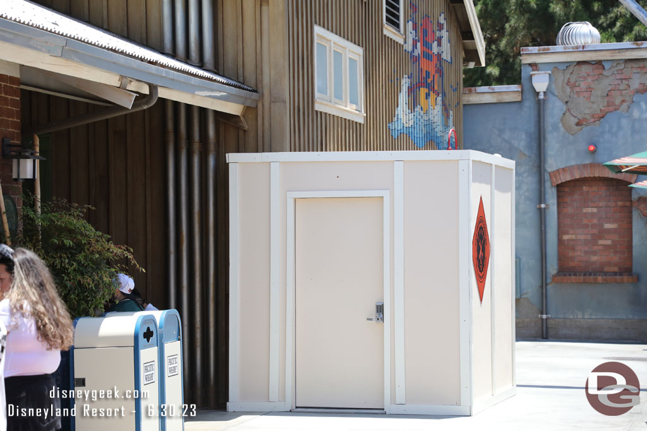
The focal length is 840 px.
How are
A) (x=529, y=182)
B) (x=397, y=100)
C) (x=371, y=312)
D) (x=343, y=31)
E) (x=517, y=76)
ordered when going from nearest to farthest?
(x=371, y=312) < (x=343, y=31) < (x=397, y=100) < (x=529, y=182) < (x=517, y=76)

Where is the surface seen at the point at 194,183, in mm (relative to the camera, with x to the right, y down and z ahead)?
(-1440, -354, 9398)

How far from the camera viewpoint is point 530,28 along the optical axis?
94.4 ft

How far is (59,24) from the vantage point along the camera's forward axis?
281 inches

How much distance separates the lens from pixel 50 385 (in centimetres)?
517

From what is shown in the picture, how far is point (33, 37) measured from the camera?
623cm

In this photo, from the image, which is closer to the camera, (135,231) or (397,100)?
(135,231)

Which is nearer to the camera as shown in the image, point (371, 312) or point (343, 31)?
point (371, 312)

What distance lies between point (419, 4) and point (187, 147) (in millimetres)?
6947

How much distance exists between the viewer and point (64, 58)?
6.66 metres

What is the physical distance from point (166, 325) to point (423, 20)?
9.77 meters

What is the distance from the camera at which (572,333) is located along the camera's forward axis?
16109 mm

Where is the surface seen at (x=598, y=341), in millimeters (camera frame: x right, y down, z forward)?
(5151, 2371, 15750)

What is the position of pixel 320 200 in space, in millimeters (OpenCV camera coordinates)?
(-31, -164, 9055)

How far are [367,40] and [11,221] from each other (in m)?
6.87

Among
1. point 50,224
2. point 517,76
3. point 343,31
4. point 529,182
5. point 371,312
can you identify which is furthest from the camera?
point 517,76

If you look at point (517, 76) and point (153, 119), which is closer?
point (153, 119)

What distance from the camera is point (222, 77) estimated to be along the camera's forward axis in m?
9.12

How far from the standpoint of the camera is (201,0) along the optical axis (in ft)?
31.7

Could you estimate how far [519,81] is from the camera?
30.9m

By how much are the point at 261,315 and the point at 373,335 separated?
1224 millimetres

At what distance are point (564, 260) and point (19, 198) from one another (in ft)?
38.5

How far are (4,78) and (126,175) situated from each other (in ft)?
9.72
